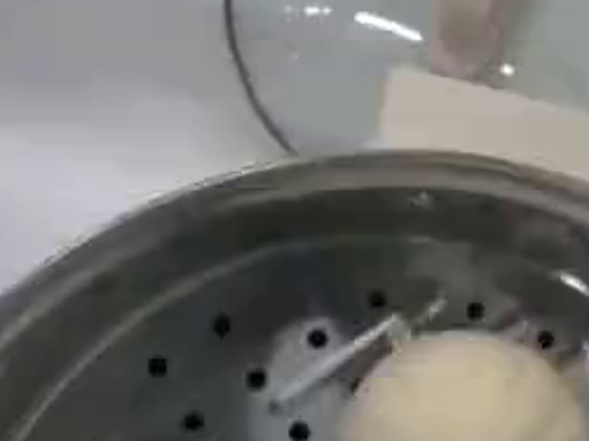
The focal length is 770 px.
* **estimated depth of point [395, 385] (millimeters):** 197
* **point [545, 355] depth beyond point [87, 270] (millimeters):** 57
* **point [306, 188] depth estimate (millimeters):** 208
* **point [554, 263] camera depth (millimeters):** 237
